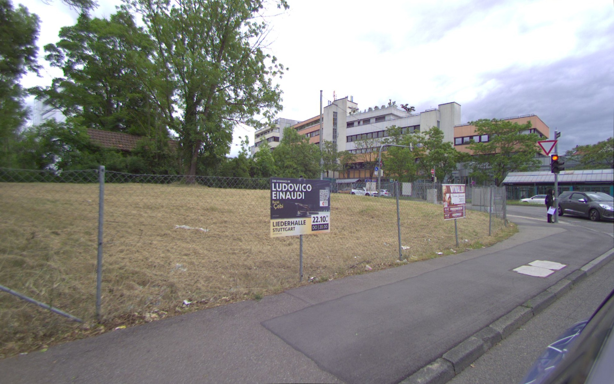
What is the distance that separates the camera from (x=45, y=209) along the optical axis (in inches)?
229

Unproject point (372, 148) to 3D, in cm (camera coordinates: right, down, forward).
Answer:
(1494, -815, 6827)

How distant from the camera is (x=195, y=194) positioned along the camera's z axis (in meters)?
11.6

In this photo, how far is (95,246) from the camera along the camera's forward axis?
471 centimetres

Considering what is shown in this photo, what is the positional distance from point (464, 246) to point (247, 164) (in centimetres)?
2290

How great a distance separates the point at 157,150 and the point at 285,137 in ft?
47.6

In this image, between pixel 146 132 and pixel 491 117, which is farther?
pixel 491 117

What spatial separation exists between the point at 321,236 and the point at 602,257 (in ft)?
19.7

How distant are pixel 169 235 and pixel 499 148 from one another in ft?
223

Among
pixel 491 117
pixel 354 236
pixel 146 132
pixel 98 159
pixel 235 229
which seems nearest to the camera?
pixel 235 229

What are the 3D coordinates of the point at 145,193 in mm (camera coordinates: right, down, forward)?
(-5498, 174, 11093)

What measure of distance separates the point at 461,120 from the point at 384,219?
223ft

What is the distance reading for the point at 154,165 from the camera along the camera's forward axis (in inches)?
927

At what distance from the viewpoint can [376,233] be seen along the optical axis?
8660 mm

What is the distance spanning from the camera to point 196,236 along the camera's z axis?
21.0 feet

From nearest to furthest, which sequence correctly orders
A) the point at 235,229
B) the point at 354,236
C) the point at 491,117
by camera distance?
the point at 235,229, the point at 354,236, the point at 491,117

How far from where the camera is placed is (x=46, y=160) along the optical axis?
19440 mm

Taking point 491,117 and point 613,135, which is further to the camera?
point 491,117

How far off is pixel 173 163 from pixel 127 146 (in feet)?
11.6

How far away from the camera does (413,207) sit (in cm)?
1358

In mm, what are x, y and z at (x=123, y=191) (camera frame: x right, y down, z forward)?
(-6461, 120, 11458)

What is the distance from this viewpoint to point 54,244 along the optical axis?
173 inches

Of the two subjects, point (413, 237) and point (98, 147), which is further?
point (98, 147)
